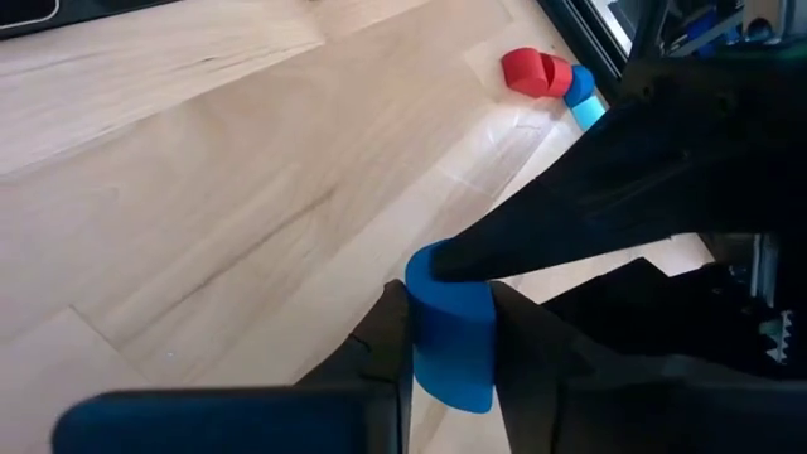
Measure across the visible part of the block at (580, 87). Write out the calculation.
Real size ~ 3.5 cm
Edge pixels: (576, 104), (585, 68)
Apparent size = sqrt((585 - 576)**2 + (104 - 68)**2) = 37 px
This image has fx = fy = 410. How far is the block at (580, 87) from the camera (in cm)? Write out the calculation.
Distance from the camera = focal length * real size / apparent size = 410 * 3.5 / 37 = 38.8 cm
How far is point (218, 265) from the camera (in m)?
0.159
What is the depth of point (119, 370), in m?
0.131
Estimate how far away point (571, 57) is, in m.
0.418
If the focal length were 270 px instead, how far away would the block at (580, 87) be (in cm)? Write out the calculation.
Distance from the camera = focal length * real size / apparent size = 270 * 3.5 / 37 = 25.5 cm
